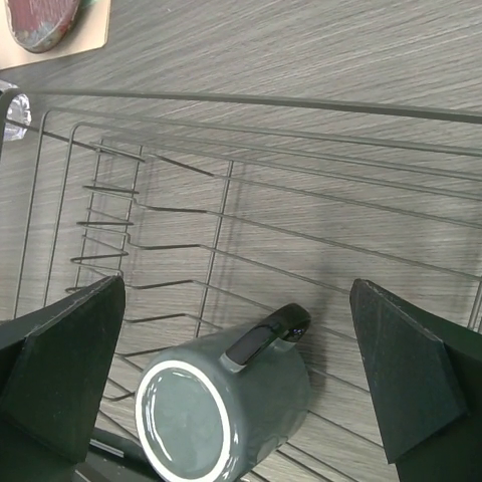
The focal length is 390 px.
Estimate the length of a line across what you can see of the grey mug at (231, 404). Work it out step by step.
Real span ≈ 12.0 cm
Edge pixels: (139, 438), (308, 376)
Span in the image = √((308 - 139)² + (438 - 376)²) = 180 px
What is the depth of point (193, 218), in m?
0.363
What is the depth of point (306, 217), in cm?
30.3
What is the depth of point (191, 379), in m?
0.220
